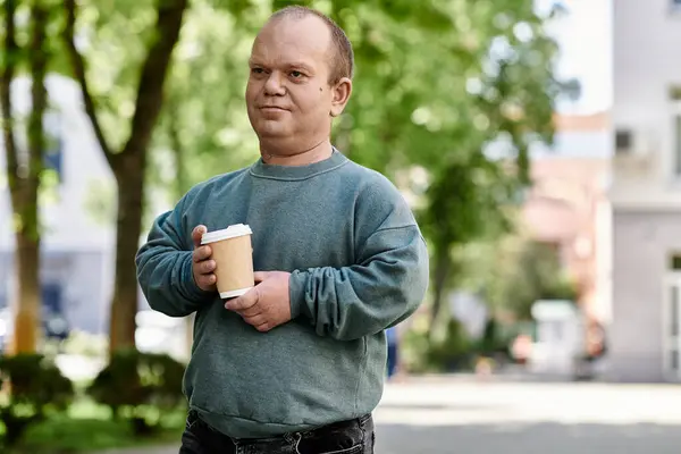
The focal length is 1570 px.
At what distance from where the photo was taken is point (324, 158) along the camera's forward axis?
3.78 m

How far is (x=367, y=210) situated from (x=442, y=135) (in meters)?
24.2

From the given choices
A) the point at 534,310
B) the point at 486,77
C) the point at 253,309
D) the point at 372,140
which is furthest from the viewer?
the point at 534,310

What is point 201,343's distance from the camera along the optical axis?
374 centimetres

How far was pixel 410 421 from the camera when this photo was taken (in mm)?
19406

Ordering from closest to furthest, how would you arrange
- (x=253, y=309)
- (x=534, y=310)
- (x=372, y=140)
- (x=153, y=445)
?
1. (x=253, y=309)
2. (x=153, y=445)
3. (x=372, y=140)
4. (x=534, y=310)

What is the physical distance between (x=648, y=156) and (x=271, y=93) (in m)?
33.3

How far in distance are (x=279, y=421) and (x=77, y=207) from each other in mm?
50420

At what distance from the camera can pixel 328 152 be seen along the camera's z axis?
3.79 meters

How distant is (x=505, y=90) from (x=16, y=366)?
71.4ft

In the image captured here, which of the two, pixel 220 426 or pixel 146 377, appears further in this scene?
pixel 146 377

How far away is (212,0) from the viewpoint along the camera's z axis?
51.3ft

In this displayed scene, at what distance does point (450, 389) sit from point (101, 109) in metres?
15.4

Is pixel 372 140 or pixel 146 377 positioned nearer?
pixel 146 377

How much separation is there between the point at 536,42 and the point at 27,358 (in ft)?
68.7

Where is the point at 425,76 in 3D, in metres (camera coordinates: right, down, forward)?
(1.32, -2.35, 24.66)

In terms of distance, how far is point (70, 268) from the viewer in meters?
54.5

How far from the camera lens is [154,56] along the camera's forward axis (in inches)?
627

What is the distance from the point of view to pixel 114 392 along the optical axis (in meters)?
14.3

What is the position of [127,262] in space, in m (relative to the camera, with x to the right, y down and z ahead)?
(-2.15, 0.36, 15.89)

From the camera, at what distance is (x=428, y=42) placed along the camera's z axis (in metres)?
23.8

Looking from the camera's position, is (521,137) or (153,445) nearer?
(153,445)

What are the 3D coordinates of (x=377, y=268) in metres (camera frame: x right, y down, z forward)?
(0.08, 0.09, 3.58)
